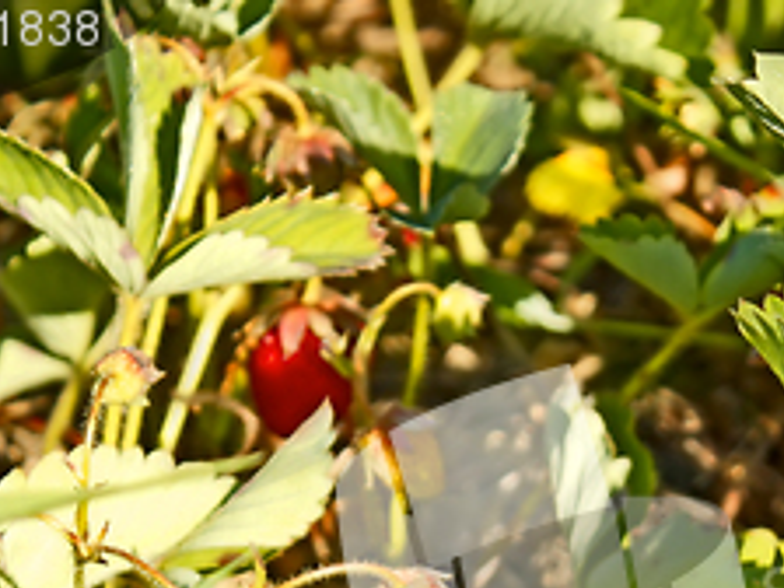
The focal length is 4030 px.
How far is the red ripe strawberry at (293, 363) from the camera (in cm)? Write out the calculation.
Edges: (292, 305), (340, 423)
Actual span ≈ 2.0 cm
Span in pixels = √((340 - 292)² + (423 - 305)²) = 127 px
Distance from the camera = focal length · actual span / span in pixels = 4030 · 2.0 / 127 = 63.5 cm
